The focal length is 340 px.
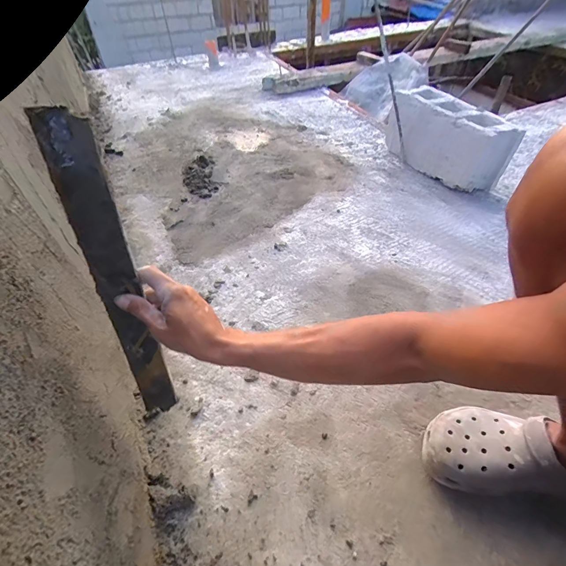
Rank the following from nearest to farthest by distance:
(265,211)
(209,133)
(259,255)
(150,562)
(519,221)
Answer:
1. (519,221)
2. (150,562)
3. (259,255)
4. (265,211)
5. (209,133)

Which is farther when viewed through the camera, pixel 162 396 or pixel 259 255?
pixel 259 255

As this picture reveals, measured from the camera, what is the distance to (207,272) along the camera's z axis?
0.789 m

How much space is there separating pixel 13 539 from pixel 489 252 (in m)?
0.941

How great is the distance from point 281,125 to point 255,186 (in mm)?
434

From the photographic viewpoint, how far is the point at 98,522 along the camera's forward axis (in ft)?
1.088

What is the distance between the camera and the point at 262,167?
3.641 feet

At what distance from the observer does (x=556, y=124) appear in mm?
1234

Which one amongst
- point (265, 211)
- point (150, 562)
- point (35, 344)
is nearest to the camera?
point (35, 344)

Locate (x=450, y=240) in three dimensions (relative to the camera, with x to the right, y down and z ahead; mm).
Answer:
(423, -106, 849)

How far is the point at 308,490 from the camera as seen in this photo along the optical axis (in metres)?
0.491

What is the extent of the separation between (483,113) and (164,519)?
110.2 centimetres

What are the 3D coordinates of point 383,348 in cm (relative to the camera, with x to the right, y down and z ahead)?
(10.8, 7.0, 36.1)

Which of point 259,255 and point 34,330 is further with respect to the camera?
point 259,255

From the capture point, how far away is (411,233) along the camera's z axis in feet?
2.860

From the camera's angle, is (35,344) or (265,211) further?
(265,211)

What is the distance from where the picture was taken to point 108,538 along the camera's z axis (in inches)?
13.37

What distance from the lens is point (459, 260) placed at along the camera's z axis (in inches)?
31.60

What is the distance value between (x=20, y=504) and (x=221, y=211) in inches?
31.29

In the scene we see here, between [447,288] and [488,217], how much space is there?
30.0cm

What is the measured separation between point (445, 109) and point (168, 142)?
920mm

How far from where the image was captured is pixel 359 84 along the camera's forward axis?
1471 mm

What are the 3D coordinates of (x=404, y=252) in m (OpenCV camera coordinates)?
(0.298, -0.074, 0.823)
